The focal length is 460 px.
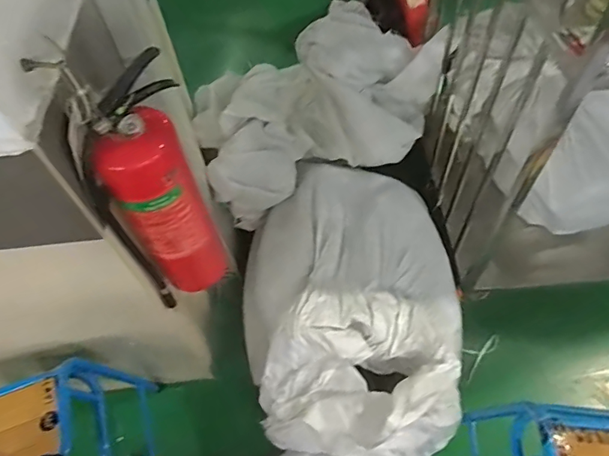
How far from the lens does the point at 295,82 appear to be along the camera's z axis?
53.26 inches

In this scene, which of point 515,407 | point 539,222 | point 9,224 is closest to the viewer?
point 9,224

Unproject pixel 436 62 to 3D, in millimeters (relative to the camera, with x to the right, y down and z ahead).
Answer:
(363, -458, 1275)

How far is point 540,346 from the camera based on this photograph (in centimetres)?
129.0

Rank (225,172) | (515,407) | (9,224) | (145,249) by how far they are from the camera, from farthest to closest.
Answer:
(225,172), (515,407), (145,249), (9,224)

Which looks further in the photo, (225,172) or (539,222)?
(539,222)

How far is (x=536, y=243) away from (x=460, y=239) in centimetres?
28.5

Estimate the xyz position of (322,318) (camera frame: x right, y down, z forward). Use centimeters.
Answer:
(4.0, 20.7, 105.0)

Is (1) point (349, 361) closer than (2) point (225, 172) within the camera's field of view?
Yes

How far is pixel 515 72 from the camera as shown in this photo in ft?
3.746

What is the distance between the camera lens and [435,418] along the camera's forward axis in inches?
41.39

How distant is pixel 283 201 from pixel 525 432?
81.3 centimetres

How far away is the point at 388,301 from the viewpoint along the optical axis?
109.9cm

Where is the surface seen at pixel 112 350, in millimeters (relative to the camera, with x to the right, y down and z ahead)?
(-447, 285, 1075)

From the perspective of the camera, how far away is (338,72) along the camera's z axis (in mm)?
1283

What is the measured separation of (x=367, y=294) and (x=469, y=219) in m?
0.377

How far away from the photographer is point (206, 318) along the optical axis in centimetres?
161.5

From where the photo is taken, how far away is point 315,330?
1038 millimetres

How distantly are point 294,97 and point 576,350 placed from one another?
1.056 metres

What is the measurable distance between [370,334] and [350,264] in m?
0.185

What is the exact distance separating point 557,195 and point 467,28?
1.612 feet

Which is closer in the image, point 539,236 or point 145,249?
point 145,249

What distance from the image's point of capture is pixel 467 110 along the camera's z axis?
1218 mm
